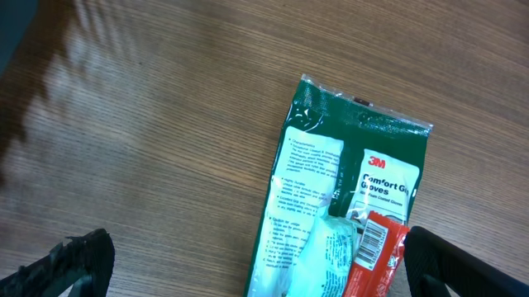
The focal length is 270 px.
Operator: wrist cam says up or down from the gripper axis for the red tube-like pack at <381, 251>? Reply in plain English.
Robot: Go down to aim at the red tube-like pack at <381, 251>.
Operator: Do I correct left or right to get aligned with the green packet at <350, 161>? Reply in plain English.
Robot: That's right.
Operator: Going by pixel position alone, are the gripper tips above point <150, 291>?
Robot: Yes.
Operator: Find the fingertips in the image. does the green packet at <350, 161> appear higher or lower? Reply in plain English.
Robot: In the image, the green packet at <350, 161> appears higher than the fingertips.
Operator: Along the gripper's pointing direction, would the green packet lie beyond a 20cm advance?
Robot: No.
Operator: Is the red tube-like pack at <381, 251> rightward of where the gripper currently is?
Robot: Yes.
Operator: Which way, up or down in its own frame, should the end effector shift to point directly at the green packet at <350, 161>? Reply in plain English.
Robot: In gripper coordinates, the vertical direction toward the green packet at <350, 161> is down.
